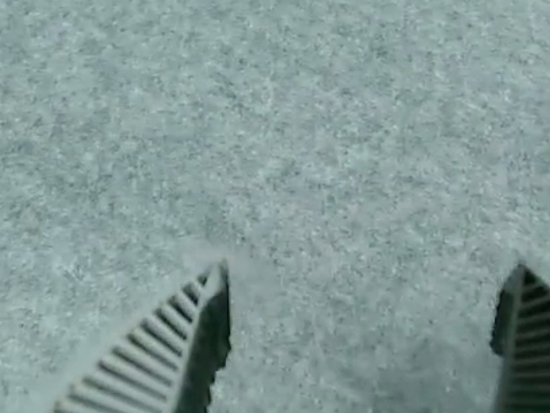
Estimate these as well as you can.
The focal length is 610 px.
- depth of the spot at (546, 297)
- 0.113 meters
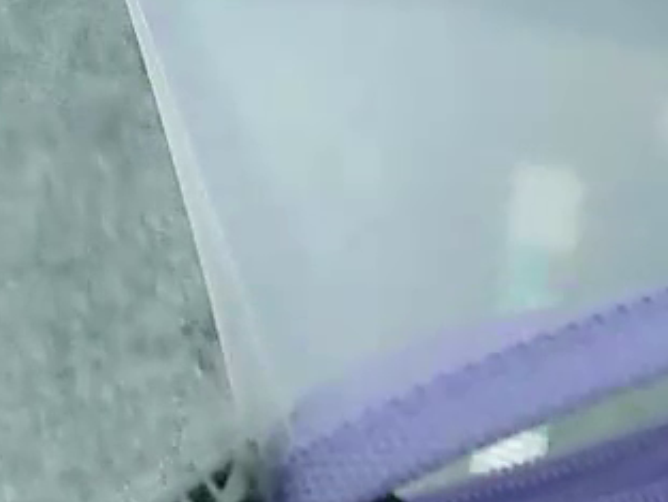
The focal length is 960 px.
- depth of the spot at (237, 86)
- 0.262 meters
